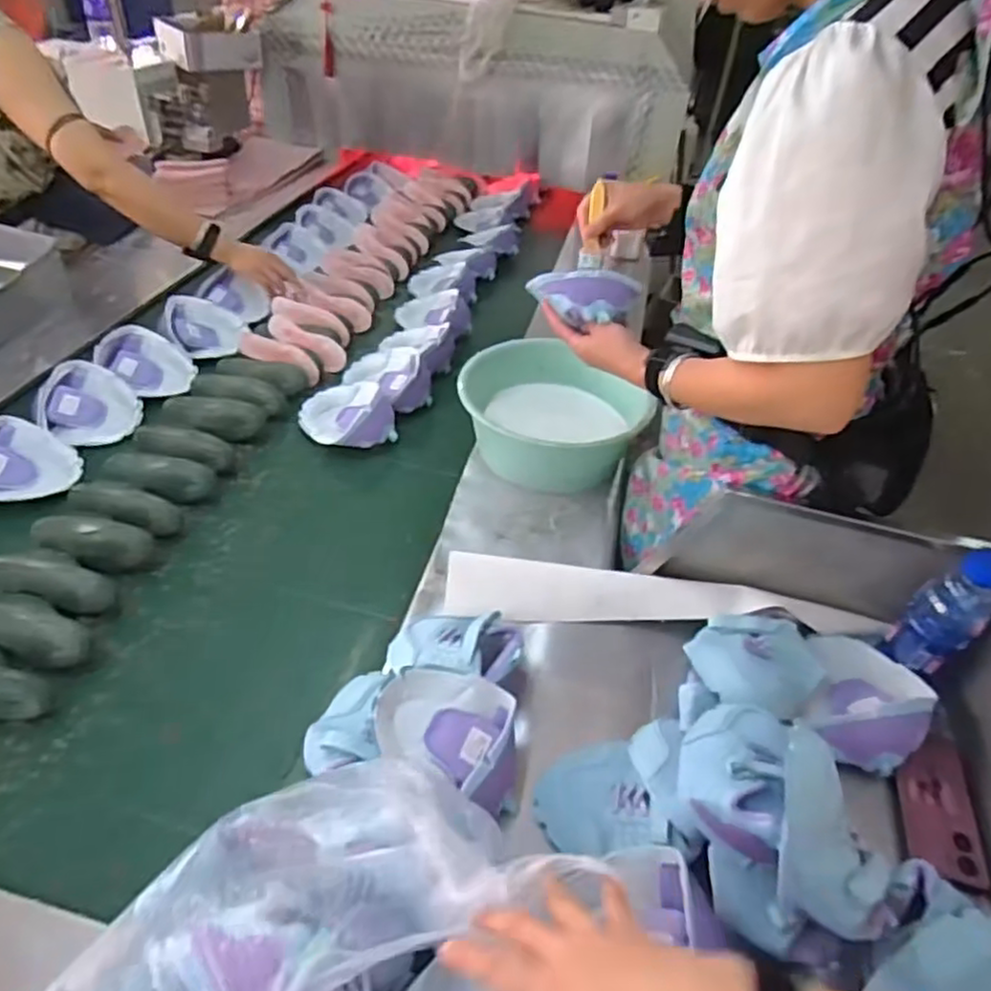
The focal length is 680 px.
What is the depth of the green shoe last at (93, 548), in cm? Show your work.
Edge pixels: (32, 525), (153, 558)
Actual size: about 17.1 cm
Apparent size = sqrt((153 - 32)^2 + (558 - 525)^2) = 125 px
Distance from the camera = focal length * actual size / apparent size = 680 * 17.1 / 125 = 93.0 cm
